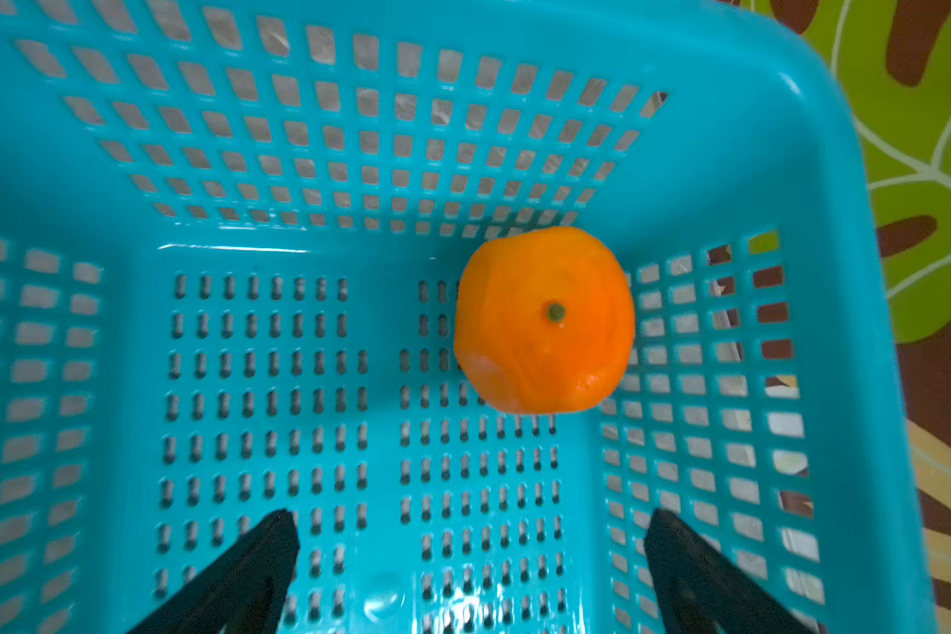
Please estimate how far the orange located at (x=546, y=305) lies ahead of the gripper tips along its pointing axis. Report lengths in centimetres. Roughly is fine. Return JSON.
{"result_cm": 6}
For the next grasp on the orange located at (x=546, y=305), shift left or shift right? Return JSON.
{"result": "right"}
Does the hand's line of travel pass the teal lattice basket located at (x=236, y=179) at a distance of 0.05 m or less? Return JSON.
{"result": false}
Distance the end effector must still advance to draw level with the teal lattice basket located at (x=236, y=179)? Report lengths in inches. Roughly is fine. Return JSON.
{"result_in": 3}
